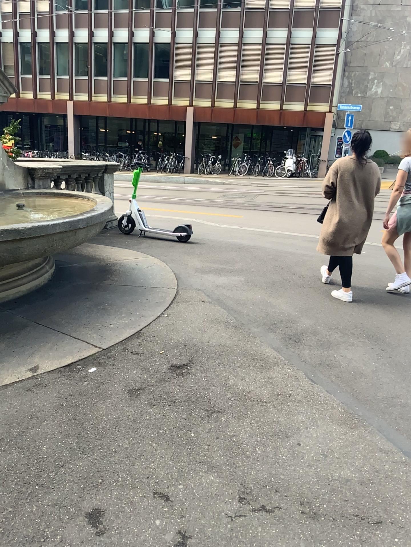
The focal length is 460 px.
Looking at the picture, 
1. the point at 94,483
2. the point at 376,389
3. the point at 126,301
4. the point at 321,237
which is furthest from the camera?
the point at 321,237

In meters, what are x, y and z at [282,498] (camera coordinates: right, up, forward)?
(0.34, -1.00, 1.97)

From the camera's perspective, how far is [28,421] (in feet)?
7.78

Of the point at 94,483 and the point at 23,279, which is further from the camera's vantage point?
the point at 23,279

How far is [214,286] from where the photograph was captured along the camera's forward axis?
4.72 metres

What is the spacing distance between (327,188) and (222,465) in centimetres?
312

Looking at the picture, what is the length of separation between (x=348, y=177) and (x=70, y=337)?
2.90 m

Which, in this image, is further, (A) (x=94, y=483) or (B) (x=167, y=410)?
(B) (x=167, y=410)

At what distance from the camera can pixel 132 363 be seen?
3.06 meters

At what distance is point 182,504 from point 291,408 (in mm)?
972

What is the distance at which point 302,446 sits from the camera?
2.31 metres

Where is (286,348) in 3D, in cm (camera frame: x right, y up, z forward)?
(62, -61, 345)

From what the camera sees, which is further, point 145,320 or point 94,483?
point 145,320

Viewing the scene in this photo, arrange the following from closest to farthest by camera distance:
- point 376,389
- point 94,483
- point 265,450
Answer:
point 94,483, point 265,450, point 376,389

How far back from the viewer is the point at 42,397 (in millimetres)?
2588

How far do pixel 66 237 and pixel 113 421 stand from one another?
6.13 ft

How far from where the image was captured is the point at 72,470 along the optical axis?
6.73ft

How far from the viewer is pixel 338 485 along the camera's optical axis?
2.06 m

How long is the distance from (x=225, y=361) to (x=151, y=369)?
52cm

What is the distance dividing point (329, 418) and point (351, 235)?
7.60 ft

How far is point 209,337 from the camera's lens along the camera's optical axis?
3547 millimetres

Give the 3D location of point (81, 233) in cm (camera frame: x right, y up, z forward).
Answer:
(-107, 30, 397)

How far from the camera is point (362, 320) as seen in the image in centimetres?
408
